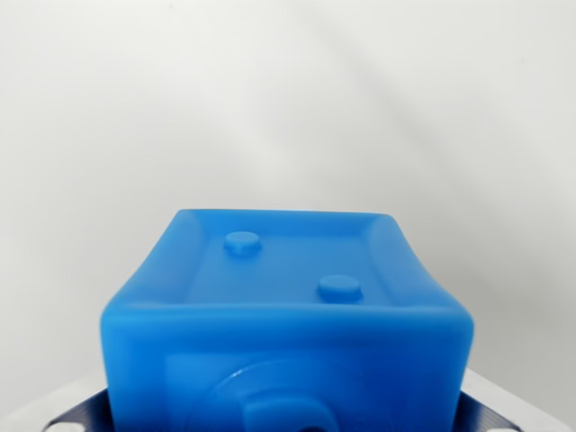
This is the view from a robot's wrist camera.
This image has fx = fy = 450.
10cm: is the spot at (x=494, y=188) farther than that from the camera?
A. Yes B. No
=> A
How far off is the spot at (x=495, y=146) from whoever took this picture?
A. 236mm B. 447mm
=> A
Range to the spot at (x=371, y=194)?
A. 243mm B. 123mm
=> A
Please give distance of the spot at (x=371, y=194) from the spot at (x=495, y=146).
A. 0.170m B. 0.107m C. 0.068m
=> C
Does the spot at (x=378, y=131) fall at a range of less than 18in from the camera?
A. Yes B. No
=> A
